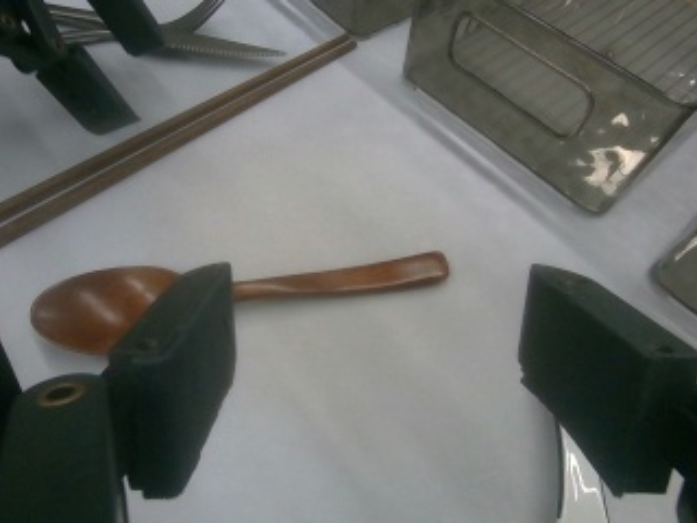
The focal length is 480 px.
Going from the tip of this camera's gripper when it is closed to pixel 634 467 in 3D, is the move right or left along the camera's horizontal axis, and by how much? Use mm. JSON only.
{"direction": "right", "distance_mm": 38}

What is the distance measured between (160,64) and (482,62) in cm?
19.9

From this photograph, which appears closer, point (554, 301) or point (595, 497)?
point (554, 301)

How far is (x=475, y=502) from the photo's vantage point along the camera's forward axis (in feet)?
0.601

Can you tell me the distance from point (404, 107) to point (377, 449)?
20.0 cm

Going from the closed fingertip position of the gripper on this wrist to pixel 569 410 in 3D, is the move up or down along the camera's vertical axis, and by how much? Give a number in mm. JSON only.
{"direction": "down", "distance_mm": 20}

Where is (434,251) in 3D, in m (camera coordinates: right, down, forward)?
(0.042, -0.005, 0.233)

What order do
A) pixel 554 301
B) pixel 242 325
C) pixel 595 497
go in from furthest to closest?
pixel 242 325, pixel 595 497, pixel 554 301

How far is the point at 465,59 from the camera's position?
25.9 cm

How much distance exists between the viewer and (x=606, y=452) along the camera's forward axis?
0.076 m

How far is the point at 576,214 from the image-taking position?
258 mm

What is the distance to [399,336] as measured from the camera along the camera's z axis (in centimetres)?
21.6

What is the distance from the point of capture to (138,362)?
6.4 centimetres

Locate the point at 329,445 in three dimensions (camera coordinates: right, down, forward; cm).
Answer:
(-0.8, 7.4, 19.0)

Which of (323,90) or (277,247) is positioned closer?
(277,247)

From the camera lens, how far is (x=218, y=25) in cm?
32.4

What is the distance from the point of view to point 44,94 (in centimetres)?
28.1

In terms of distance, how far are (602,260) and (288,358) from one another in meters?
0.165

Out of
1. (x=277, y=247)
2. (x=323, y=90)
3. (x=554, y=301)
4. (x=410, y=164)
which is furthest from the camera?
(x=323, y=90)

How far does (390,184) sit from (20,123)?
21.7 centimetres

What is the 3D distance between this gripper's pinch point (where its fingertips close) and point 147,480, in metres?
0.062

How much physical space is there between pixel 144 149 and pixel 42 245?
7.4cm

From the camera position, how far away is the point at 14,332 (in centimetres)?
20.5

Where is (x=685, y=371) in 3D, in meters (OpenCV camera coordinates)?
(0.047, 0.015, 0.067)

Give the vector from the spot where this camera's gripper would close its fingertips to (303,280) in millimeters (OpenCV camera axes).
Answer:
(-26, 2, 106)

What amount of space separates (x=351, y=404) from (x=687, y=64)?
1.079ft
